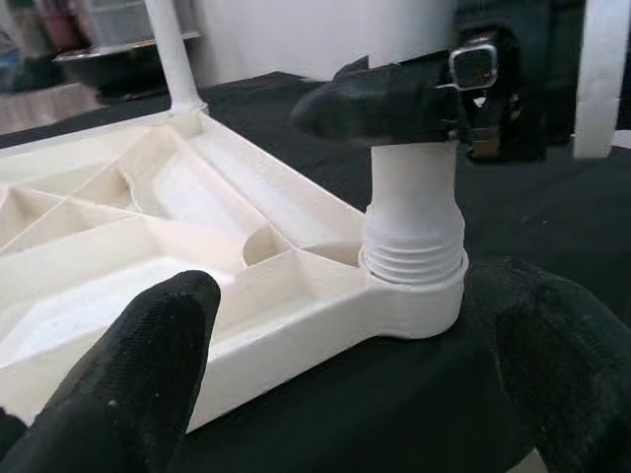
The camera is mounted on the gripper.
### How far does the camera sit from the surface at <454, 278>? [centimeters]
19.7 cm.

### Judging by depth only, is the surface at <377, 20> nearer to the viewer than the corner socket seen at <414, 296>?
Yes.

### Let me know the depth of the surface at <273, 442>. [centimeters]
18.1 cm.

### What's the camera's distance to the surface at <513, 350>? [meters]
0.079 m.

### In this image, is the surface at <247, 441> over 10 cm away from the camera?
Yes.

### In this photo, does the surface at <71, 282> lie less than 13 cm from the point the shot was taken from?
No.

